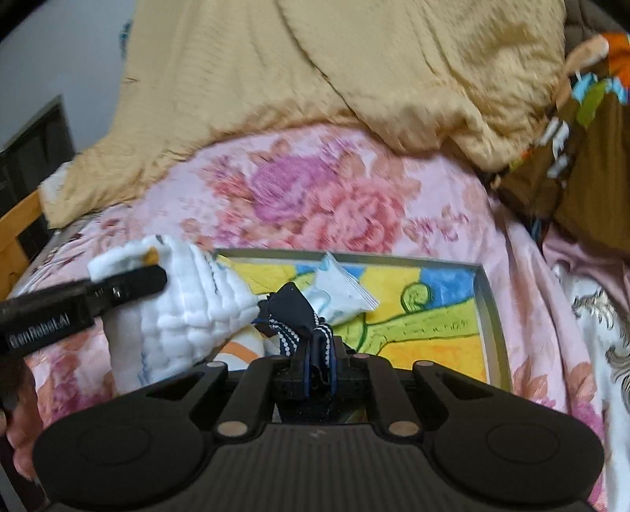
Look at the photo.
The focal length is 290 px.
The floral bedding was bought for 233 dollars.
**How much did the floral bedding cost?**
It cost 233 dollars.

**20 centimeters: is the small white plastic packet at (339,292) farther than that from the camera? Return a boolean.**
True

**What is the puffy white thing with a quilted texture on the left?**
A piece of quilted fabric

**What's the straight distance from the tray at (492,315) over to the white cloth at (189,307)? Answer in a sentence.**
A string stretched from the tray at (492,315) to the white cloth at (189,307) would measure 27.9 centimeters.

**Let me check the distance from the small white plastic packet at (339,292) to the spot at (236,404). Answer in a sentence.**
As the crow flies, the small white plastic packet at (339,292) to the spot at (236,404) is 22.5 centimeters.

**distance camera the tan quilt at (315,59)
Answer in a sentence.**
The camera sees the tan quilt at (315,59) at a depth of 47.2 centimeters.

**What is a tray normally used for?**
It is used for holding or carrying things.

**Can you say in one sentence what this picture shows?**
Black grippers are handling small cloth items over a colourful tray that rests on floral bedding.

